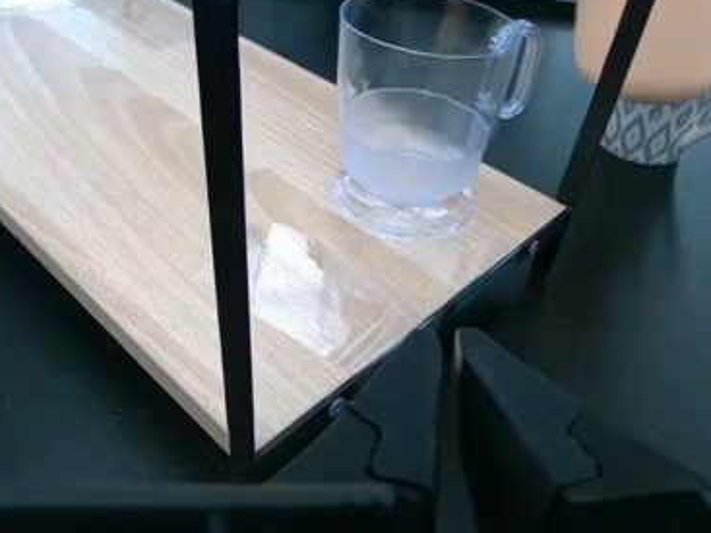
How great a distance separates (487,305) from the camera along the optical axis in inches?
12.56

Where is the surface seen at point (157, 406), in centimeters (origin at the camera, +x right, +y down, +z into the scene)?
(-8.0, 5.7, 26.1)

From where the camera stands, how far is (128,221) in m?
0.276

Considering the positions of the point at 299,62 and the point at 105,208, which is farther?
the point at 299,62

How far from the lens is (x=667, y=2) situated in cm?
28.6

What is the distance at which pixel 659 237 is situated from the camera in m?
0.374

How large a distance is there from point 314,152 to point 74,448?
0.175 m

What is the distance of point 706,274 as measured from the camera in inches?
13.80

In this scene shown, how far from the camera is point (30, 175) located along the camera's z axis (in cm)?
29.1

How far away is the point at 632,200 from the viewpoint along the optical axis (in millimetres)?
404

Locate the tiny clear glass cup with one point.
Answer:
(425,113)

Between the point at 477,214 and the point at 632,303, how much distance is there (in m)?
0.102

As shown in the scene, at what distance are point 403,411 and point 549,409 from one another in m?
0.017

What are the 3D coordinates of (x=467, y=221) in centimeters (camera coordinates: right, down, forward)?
(5.4, -2.1, 29.7)

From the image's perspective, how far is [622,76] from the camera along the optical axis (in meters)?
0.258

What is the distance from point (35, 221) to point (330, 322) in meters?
0.133

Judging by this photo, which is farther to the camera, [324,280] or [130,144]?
[130,144]

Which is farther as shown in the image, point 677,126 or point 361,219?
point 677,126
